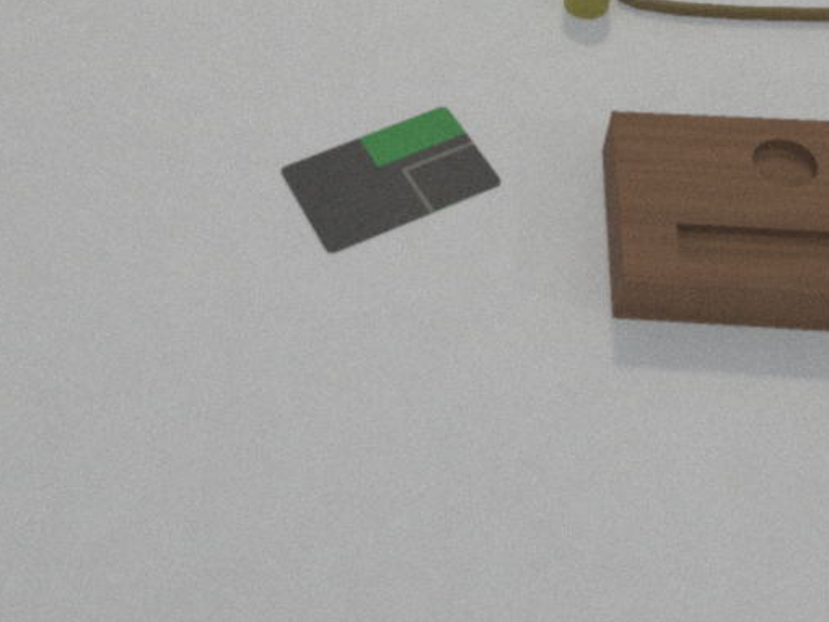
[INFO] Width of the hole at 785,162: 0.026m
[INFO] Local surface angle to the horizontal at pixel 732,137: 0°
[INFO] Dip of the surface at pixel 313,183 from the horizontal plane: 0°
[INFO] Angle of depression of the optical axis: 58°
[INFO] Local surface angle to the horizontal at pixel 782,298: 88°
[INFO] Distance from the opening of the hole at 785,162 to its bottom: 0.006m
